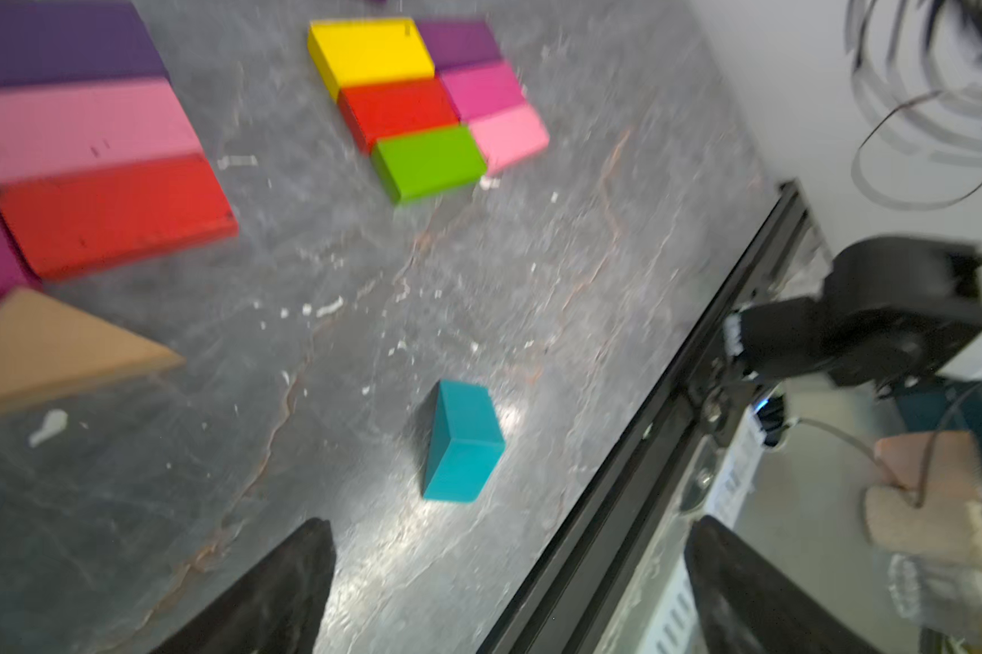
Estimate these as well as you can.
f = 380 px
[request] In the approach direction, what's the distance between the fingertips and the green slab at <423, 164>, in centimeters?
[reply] 16.1
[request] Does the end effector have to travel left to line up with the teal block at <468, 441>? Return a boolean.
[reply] True
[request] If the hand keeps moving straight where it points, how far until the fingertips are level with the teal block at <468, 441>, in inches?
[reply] 2.8
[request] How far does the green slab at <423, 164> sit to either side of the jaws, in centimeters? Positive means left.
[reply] +4.7
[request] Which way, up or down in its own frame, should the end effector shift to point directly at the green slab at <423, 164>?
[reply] up
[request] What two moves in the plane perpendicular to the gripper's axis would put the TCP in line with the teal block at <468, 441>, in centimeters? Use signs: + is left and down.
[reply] +1.8, +4.0
